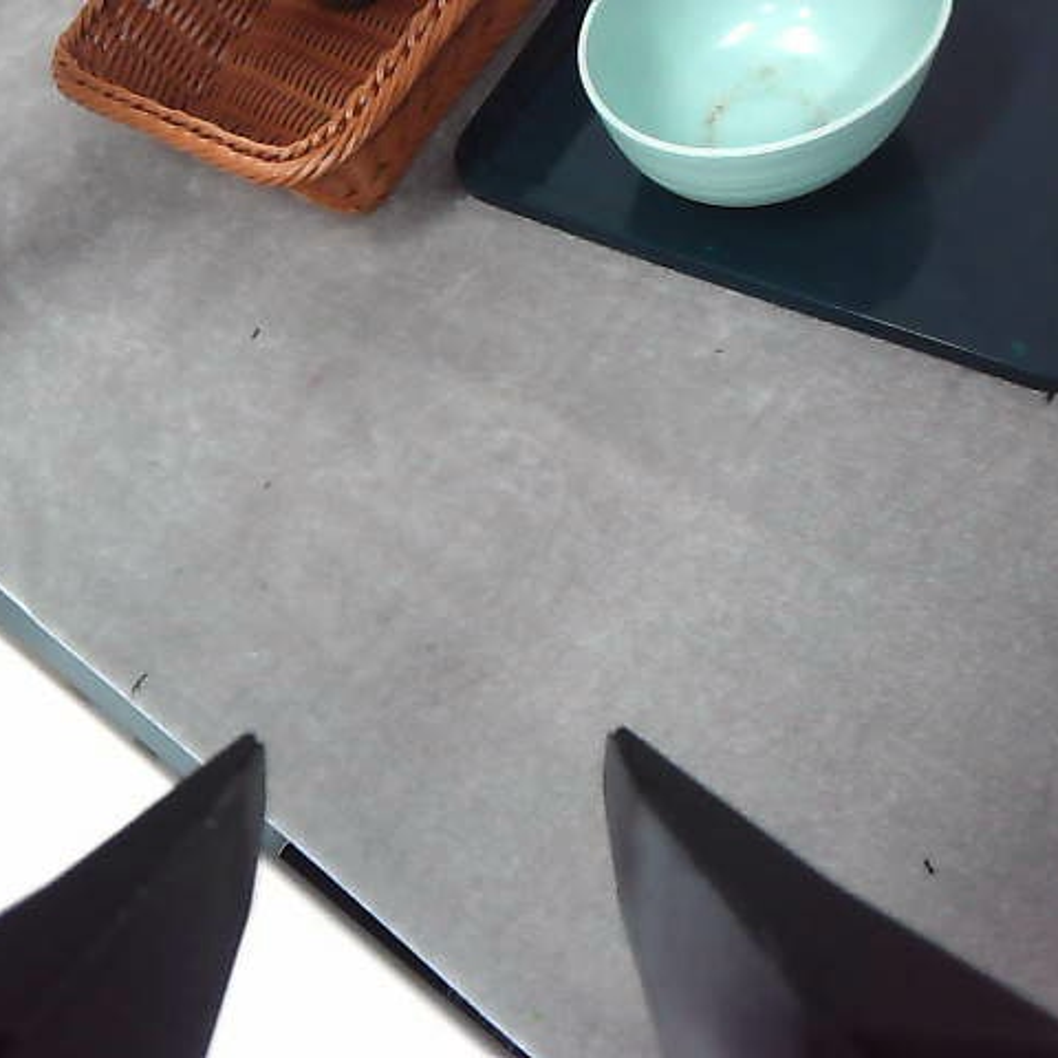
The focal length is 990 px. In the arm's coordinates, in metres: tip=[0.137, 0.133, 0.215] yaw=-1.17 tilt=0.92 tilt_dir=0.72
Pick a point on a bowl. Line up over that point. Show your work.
Bowl: pixel (761, 87)
Going straight down, the gripper lands at: (686, 928)
Offset right in the image ≈ 0.064 m
Offset up in the image ≈ 0.303 m
Image right, in the arm's axes = (cos(yaw), sin(yaw)) = (cos(-1.17), sin(-1.17)) = (0.390, -0.921)
Image up, in the arm's axes = (-sin(yaw), cos(yaw)) = (0.921, 0.390)
Move = offset right · image right + offset up · image up = 0.064 · (0.390, -0.921) + 0.303 · (0.921, 0.390) = (0.304, 0.059) m
Target = tip + move = (0.137, 0.133) + (0.304, 0.059) = (0.441, 0.192) m
Distance to move = √(0.304² + 0.059²) = 0.310 m
Already lined up (within 0.02 m)? 0.310 ≥ 0.02, so no
